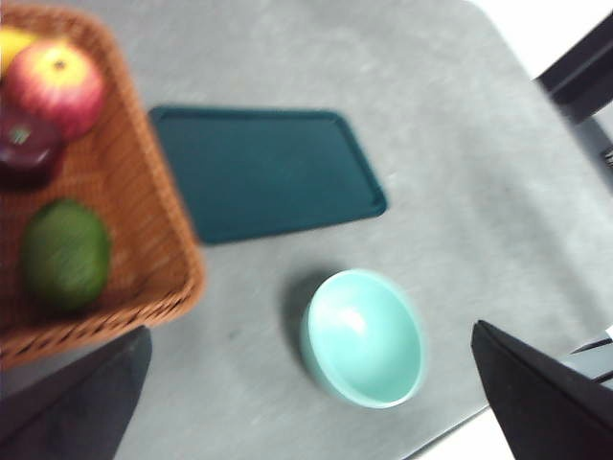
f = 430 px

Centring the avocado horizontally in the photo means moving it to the right.
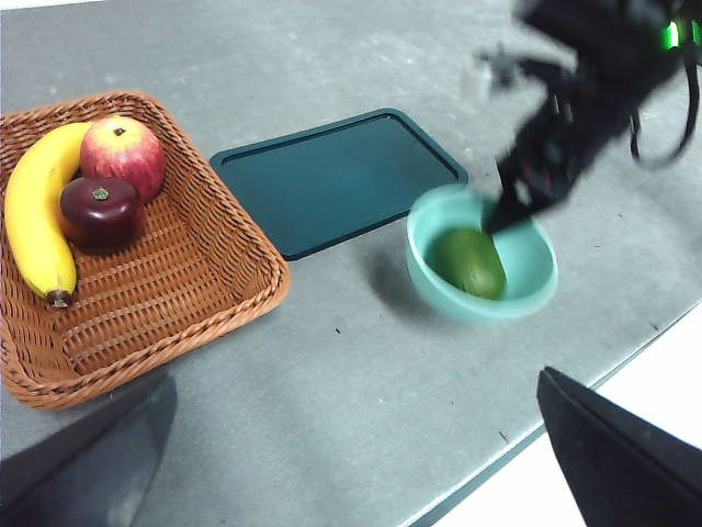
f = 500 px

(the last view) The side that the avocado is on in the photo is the right.
